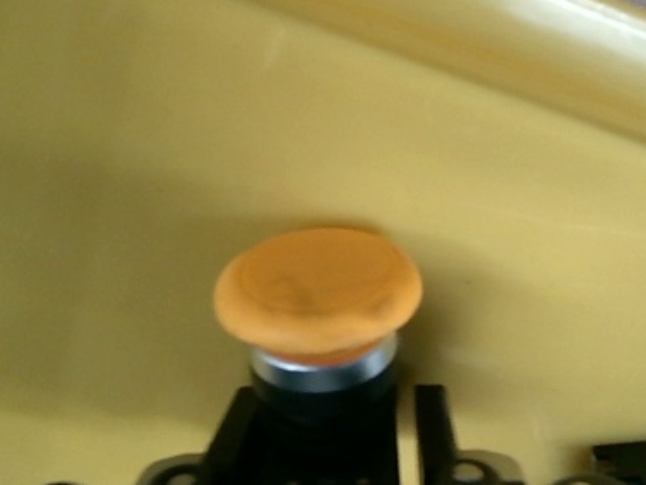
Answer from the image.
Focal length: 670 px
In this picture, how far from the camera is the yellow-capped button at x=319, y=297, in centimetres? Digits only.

12.0

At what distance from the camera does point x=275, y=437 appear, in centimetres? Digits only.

13.4

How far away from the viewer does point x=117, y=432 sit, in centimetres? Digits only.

17.3

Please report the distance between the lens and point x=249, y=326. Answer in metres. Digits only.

0.117

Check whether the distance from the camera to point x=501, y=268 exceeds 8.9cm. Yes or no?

Yes

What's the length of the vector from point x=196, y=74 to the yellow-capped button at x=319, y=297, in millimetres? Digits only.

50

